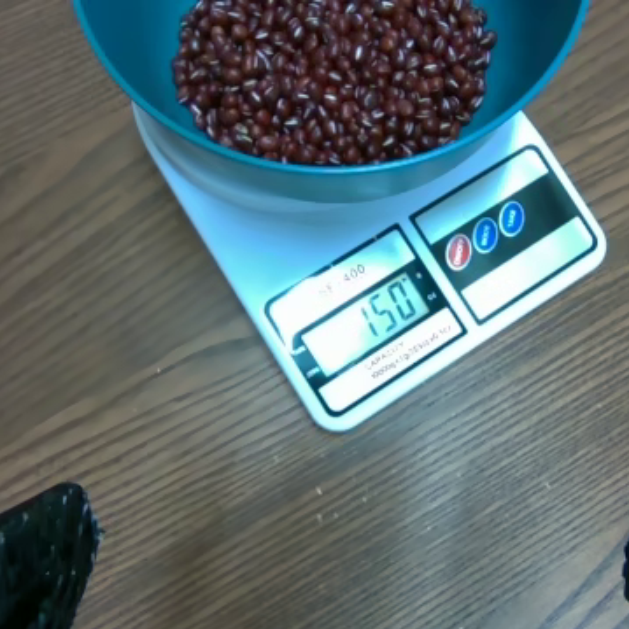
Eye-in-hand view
Find how much the blue bowl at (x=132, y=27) is above or below the end effector axis, per the wrist camera. In m, please. Round it. Number only. Positive means down.
=> -0.08
By how much should the gripper move forward to bring its tips level with the white scale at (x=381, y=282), in m? Round it. Number only.
=> 0.15
Quick one: lateral offset from the jaws to the blue bowl, in m? Round it. Number only. Positive means right.
=> -0.09
would 0.09 meters of forward travel leave the gripper short of the blue bowl
Write 1 for yes and 0 for no.
=> 1
